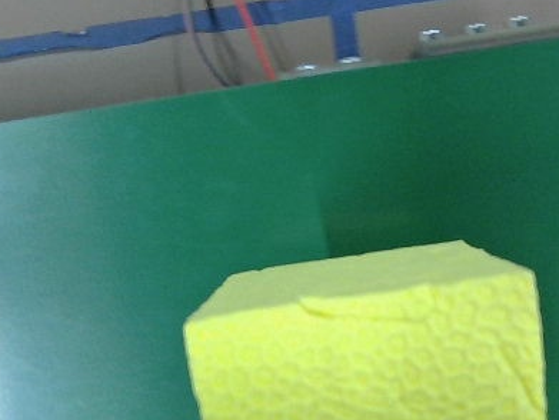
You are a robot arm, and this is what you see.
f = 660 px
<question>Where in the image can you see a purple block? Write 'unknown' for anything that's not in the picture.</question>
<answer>unknown</answer>
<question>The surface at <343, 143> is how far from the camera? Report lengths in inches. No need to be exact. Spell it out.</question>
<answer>Eight inches.</answer>
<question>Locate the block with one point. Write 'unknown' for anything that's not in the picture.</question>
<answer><370, 392></answer>
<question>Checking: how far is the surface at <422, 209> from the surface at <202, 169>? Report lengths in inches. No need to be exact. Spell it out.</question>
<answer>Three inches.</answer>
